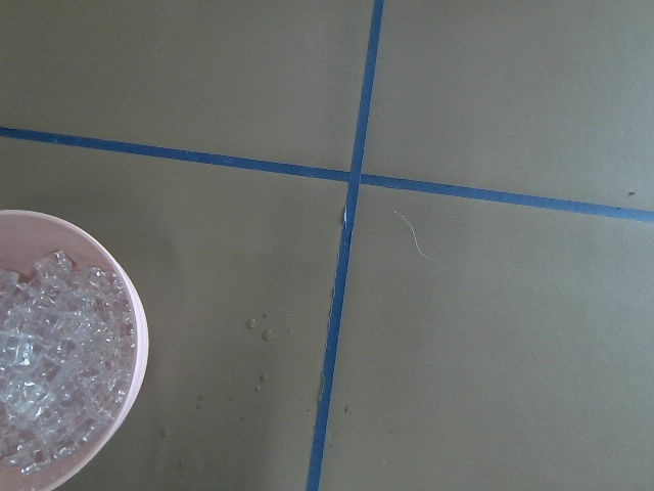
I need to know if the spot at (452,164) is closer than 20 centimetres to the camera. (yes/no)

no

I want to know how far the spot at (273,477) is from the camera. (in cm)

about 39.6 centimetres

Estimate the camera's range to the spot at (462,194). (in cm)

about 44.6 centimetres

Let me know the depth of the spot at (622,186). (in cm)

about 44.7 centimetres

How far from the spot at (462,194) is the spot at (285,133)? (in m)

about 0.179 metres

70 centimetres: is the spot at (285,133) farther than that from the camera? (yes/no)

no

